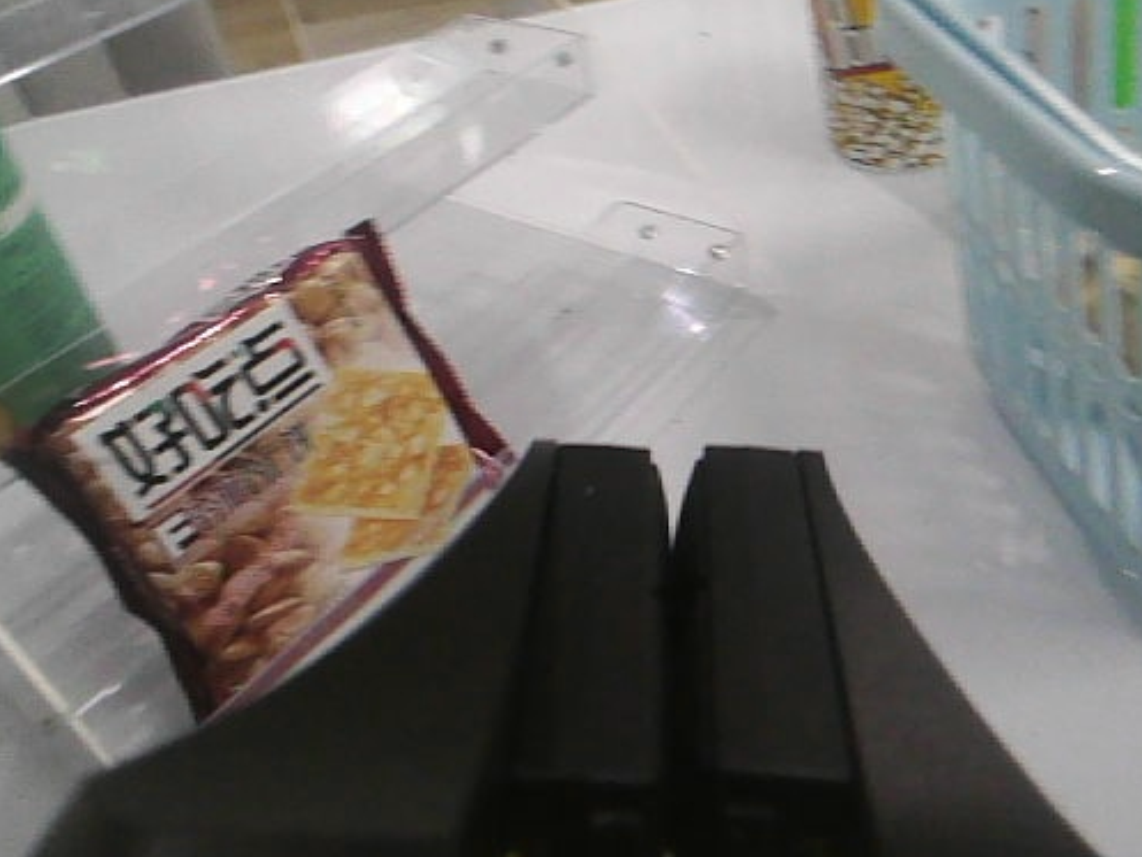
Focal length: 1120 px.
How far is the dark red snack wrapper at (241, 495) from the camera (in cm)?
37.5
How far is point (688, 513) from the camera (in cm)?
10.4
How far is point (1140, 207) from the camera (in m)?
0.269
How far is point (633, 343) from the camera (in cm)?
54.9
